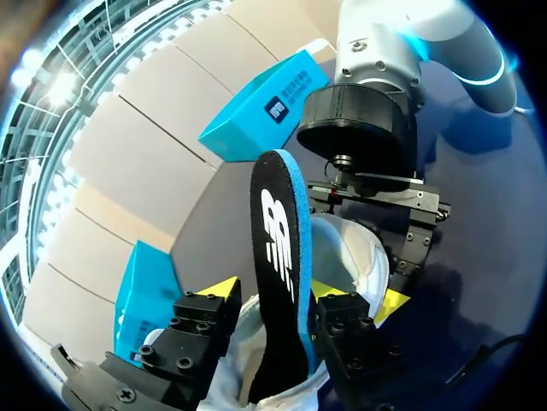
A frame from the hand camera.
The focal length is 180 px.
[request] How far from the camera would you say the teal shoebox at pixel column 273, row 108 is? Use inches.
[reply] I'd estimate 14.7 inches.
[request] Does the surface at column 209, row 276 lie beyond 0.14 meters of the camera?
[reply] Yes
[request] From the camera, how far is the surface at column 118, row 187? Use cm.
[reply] The camera is 124.2 centimeters from the surface at column 118, row 187.
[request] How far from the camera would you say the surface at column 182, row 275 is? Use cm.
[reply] Roughly 43.9 centimeters.
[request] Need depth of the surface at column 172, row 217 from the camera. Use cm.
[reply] Roughly 164.1 centimeters from the viewpoint.
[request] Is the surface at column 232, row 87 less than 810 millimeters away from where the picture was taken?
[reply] No
